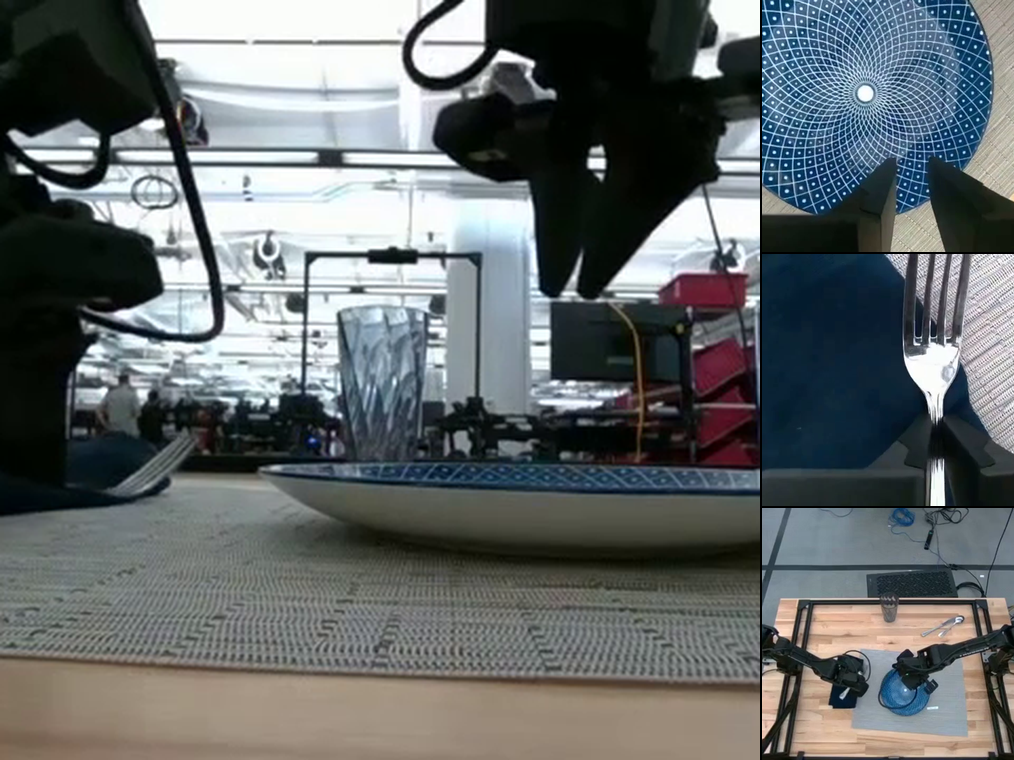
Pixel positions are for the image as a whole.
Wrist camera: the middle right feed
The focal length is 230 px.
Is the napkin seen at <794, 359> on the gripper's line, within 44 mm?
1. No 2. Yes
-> 1
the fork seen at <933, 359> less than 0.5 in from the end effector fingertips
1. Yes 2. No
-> 2
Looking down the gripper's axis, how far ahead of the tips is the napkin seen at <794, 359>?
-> 0.6 cm
